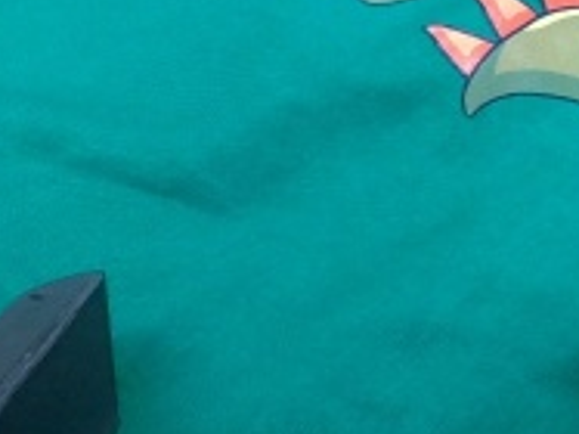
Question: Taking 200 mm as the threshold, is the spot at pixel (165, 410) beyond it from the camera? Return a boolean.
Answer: False

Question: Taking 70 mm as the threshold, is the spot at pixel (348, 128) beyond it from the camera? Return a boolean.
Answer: True

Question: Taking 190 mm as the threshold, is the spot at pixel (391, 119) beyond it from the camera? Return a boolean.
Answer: False

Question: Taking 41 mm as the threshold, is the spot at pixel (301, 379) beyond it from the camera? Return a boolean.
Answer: True

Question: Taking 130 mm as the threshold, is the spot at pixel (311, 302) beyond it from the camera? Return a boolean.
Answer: False

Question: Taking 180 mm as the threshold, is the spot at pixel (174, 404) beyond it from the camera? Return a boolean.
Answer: False

